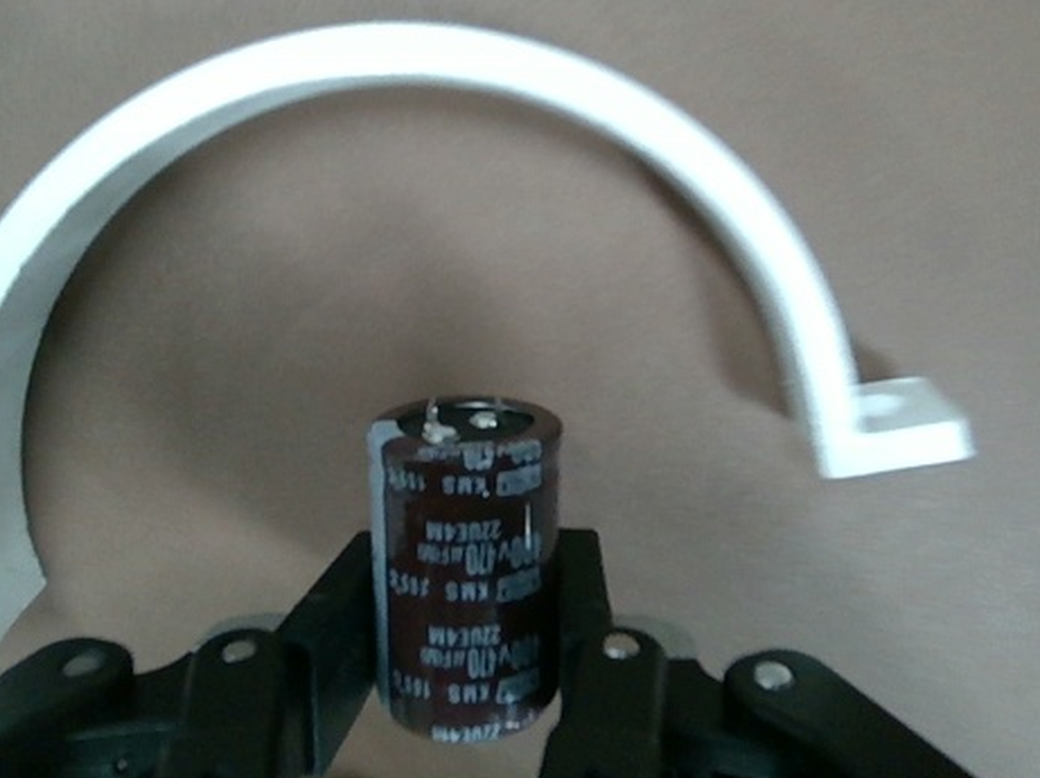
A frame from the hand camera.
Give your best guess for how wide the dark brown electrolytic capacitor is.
2.7 cm
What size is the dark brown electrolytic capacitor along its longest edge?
5.1 cm
